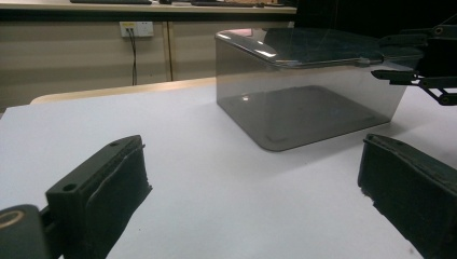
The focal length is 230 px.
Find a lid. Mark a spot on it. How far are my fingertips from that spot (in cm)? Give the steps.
Where the fingertips would meet: at (248, 145), depth ≈ 11.4 cm
Lid: at (294, 48), depth ≈ 25.1 cm
Forward = object depth - fingertip depth = 25.1 - 11.4 = 13.7 cm
Right of the fingertips ≈ 6.1 cm
Down from the fingertips ≈ -9.5 cm
Total distance = √(forward² + right² + down²) = √(13.7² + 6.1² + (-9.5)²) = 17.8 cm
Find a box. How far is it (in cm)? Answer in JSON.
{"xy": [302, 95], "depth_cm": 23.5}
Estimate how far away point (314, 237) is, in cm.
17.4
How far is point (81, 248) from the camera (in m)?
0.059
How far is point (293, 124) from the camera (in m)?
0.250
